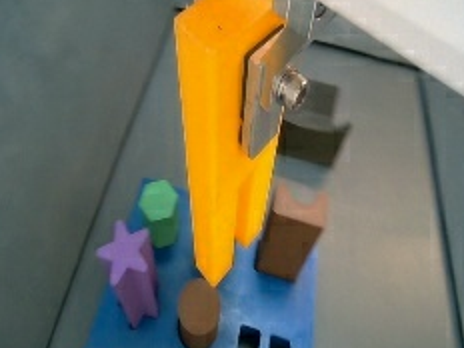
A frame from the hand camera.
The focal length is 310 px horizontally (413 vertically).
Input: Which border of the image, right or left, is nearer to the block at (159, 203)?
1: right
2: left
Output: 2
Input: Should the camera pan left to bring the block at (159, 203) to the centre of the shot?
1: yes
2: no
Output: 1
